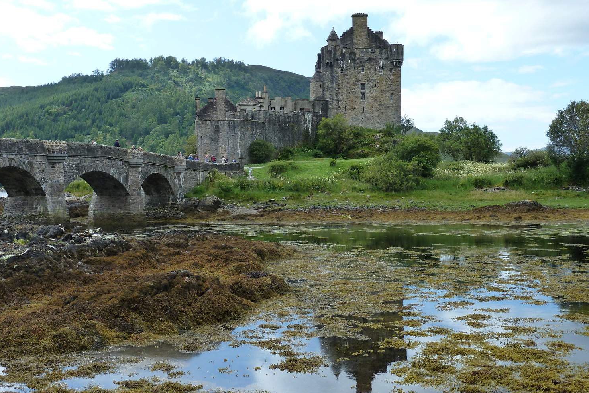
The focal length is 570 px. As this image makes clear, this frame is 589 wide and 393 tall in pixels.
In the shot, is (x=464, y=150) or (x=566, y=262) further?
(x=464, y=150)

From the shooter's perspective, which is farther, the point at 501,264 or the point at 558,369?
the point at 501,264

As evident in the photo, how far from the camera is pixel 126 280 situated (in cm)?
1285

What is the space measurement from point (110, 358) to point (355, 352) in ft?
12.4

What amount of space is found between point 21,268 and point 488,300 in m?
10.4

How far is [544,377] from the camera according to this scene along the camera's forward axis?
7.64 meters

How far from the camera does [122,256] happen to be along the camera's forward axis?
15.6 m

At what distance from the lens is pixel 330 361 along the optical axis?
338 inches

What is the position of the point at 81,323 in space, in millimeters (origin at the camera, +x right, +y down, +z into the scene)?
(-3669, 2194, 9906)

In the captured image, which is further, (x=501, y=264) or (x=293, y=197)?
(x=293, y=197)

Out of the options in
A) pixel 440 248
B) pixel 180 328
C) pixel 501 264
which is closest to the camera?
pixel 180 328

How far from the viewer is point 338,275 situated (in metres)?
15.8

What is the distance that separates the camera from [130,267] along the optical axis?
1504 centimetres

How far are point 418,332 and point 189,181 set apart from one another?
36.5 m

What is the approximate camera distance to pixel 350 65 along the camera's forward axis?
72.1 m

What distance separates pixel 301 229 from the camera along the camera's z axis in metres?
31.0

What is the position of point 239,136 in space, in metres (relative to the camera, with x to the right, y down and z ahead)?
(-5.65, -6.12, 58.42)

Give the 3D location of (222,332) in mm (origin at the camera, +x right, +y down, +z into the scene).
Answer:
(-1300, 2457, 10345)

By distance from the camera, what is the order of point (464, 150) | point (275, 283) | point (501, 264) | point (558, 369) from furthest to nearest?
1. point (464, 150)
2. point (501, 264)
3. point (275, 283)
4. point (558, 369)

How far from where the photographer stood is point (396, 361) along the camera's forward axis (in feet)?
27.9

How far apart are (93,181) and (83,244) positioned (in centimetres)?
2066

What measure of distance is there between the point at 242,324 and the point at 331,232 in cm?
1787

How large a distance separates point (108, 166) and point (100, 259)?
1875 centimetres
